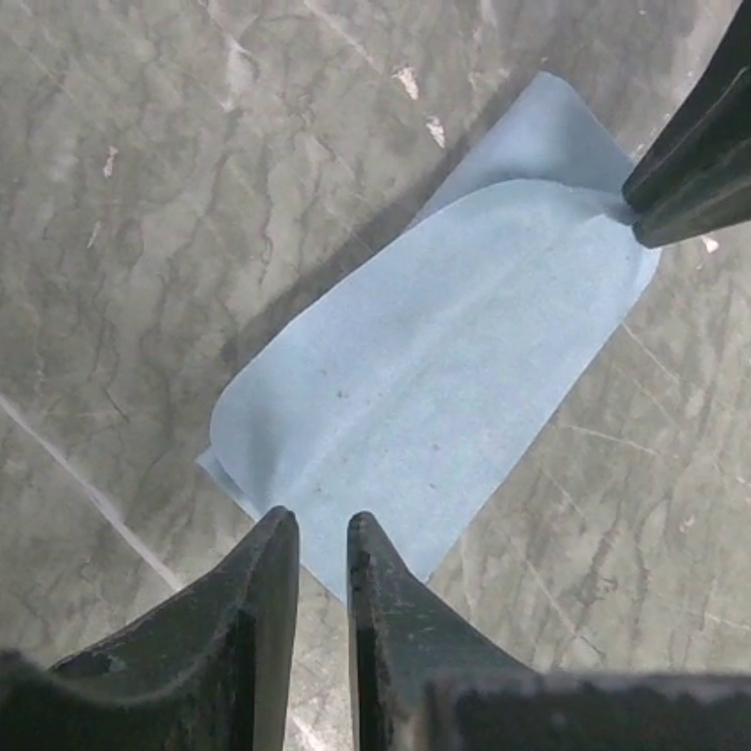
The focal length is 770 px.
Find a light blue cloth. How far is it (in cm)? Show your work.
Position in the image: (383, 413)
Edges: (370, 261), (539, 429)
Span in the image = sqrt((539 - 370)^2 + (429 - 261)^2) = 238 px
Real span ≈ 6.6 cm
Depth = focal length * real span / span in the image = 770 * 6.6 / 238 = 21.4 cm
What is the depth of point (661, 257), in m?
0.227
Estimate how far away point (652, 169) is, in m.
0.176
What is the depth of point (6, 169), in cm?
17.1
